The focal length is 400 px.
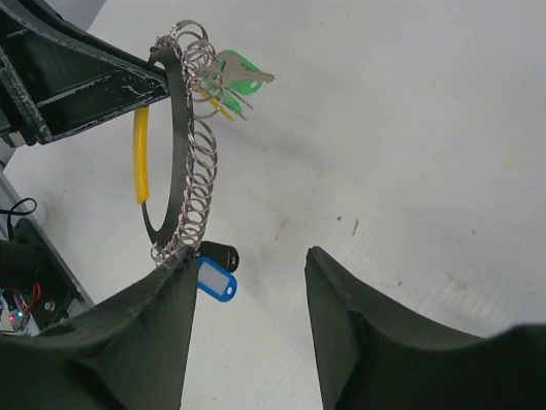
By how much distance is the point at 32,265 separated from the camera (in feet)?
1.682

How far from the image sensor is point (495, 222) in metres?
0.282

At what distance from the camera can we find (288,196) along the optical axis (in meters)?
0.372

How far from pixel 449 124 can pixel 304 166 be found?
124mm

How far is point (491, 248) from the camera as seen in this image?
0.912ft

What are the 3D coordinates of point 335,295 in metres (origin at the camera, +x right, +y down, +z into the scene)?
(0.015, 0.022, 0.098)

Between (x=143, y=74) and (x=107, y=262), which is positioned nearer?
(x=143, y=74)

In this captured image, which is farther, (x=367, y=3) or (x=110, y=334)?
(x=367, y=3)

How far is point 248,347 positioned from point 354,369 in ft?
0.932

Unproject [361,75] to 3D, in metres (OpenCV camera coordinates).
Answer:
(0.081, -0.118, 0.372)

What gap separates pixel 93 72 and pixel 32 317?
1.323ft

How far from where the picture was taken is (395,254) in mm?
309

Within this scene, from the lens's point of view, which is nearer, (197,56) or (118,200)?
(197,56)

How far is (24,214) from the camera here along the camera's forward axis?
1.932 ft

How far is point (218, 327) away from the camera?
36.8 centimetres

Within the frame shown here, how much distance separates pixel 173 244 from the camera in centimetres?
23.0

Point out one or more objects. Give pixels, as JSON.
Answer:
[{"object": "blue tag", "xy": [217, 284]}, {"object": "black tag", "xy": [221, 255]}, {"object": "keyring", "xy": [182, 152]}]

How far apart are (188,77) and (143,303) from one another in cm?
16.9
